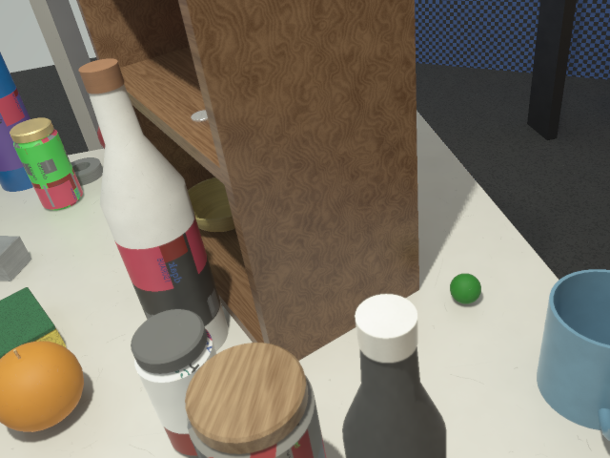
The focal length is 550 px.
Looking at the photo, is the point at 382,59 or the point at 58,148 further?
the point at 58,148

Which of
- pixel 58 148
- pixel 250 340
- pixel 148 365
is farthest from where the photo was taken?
pixel 58 148

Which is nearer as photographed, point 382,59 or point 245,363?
point 245,363

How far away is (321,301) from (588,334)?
24.7cm

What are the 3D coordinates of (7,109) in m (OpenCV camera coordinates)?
(-0.470, -0.189, 0.875)

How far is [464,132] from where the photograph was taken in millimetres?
2835

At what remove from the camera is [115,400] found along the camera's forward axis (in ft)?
1.79

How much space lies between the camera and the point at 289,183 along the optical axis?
451 millimetres

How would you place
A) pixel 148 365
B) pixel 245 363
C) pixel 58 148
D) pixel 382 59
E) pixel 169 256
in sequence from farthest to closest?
pixel 58 148, pixel 169 256, pixel 382 59, pixel 148 365, pixel 245 363

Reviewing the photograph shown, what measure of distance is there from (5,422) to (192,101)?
34.1cm

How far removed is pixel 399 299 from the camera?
0.909ft

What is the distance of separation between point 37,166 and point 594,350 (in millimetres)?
754

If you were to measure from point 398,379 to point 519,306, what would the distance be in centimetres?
34.9

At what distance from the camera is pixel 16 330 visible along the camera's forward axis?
0.59 meters

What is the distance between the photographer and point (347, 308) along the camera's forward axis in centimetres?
56.1

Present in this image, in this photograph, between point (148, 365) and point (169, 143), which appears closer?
point (148, 365)

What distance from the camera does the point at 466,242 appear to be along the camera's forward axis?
2.202 ft

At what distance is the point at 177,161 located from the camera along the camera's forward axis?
77.1 centimetres

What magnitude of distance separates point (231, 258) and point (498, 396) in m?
0.34

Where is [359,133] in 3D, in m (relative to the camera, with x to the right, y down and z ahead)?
(0.046, -0.081, 0.468)

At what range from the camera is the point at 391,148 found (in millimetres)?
496

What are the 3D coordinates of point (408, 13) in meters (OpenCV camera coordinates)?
(0.082, -0.171, 0.441)
